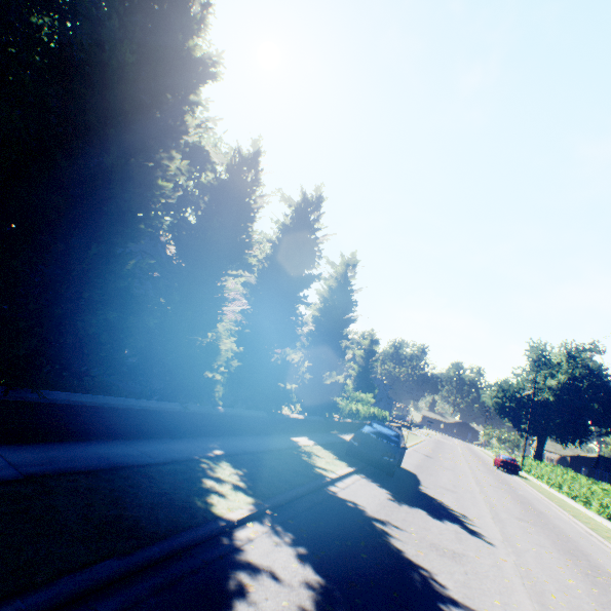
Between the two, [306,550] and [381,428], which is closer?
[306,550]

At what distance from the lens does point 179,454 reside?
7.01 metres

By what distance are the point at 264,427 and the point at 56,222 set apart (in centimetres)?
928

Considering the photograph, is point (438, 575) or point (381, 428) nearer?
point (438, 575)

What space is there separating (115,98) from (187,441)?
766 centimetres

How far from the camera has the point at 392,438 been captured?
13.4 m

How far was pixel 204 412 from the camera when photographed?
9.10 meters

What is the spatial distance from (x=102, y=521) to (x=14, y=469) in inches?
62.3

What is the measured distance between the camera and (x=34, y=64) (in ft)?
30.9

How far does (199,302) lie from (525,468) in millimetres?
50469

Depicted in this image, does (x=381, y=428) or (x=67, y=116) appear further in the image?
(x=381, y=428)

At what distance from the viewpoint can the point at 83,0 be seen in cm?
615

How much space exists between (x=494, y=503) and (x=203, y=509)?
14.1m

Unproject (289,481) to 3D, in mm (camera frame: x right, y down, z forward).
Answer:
(-381, 4073, 7601)

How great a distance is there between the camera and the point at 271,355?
1385 cm

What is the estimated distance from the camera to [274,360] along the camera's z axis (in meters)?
14.1

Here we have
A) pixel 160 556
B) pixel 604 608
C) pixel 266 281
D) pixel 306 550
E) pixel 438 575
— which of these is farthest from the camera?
pixel 266 281

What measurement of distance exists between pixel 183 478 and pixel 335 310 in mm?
15040

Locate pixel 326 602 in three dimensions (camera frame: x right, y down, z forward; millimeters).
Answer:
(244, 3538, 3904)

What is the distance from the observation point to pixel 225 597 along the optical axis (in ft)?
11.4

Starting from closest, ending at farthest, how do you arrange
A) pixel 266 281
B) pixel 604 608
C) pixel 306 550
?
pixel 306 550
pixel 604 608
pixel 266 281

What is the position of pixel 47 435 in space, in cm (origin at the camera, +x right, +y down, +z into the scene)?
(-445, 225, 568)

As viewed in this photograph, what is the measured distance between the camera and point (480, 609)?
16.0 ft
